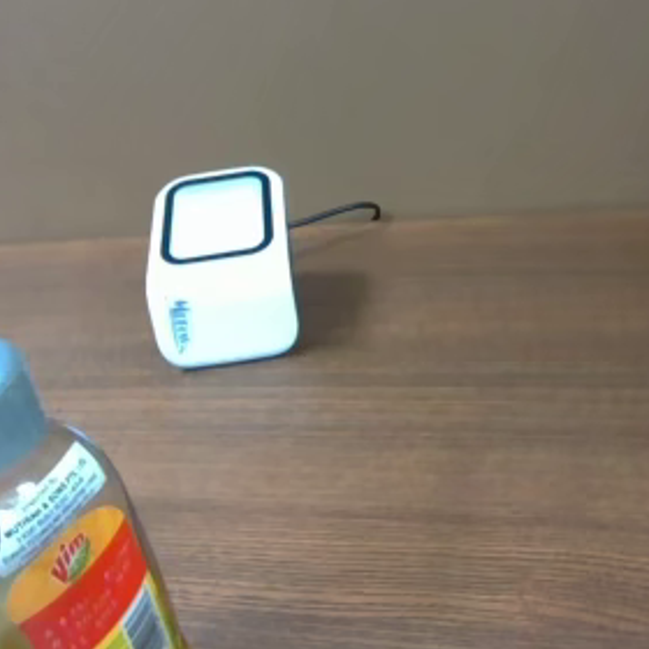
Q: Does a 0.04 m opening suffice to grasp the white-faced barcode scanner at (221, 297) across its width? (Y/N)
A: N.
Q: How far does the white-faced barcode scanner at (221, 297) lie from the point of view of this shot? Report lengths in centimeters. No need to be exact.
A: Around 45 cm.
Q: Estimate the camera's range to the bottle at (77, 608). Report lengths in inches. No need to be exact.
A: Around 8 in.
